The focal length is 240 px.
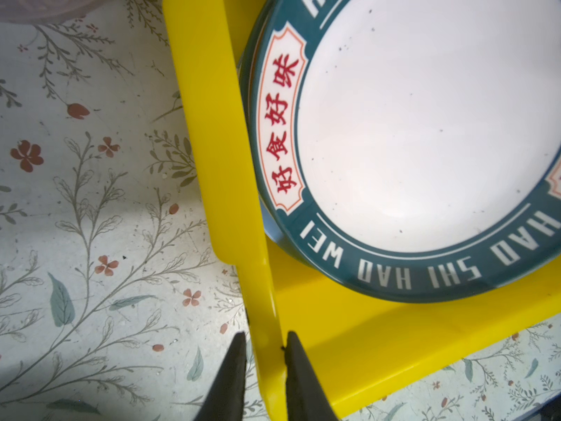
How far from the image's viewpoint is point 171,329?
173 mm

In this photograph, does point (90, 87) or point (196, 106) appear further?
point (90, 87)

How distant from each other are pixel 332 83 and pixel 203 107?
0.07 meters

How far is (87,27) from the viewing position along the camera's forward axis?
13.9 centimetres

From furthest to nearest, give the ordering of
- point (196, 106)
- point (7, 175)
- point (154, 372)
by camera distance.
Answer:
point (154, 372), point (7, 175), point (196, 106)

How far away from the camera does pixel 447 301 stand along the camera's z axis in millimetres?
146

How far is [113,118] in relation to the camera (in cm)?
14.8

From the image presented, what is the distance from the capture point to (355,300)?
15.5cm

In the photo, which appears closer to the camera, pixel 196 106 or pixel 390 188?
pixel 196 106

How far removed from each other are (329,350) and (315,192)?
80 mm

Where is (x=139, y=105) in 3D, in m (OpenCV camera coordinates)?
(-0.095, -0.066, 0.152)

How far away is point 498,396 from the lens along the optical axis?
306 millimetres

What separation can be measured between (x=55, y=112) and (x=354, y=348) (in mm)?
219

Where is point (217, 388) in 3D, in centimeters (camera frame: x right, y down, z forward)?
(-1.8, 4.7, 6.6)

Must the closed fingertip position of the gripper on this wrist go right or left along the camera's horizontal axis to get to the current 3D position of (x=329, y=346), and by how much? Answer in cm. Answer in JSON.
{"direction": "right", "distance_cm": 3.4}

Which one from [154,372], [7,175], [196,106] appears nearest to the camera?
[196,106]

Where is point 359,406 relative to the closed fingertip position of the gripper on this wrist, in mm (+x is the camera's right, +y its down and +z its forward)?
(44, 33, 17)

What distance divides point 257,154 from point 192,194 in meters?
0.08

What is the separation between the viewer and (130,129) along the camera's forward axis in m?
0.15

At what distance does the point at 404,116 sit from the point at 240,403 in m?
0.14

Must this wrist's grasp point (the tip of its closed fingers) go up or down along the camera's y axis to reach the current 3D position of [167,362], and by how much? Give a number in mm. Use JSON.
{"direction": "down", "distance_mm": 58}

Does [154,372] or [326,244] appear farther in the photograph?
[154,372]

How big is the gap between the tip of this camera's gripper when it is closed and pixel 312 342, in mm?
50

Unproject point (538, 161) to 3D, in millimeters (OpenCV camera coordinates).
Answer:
(142, -25, 142)

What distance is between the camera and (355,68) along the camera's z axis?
4.76 inches

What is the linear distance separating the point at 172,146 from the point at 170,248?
6.9 cm

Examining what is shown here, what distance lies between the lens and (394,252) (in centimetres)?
15.0
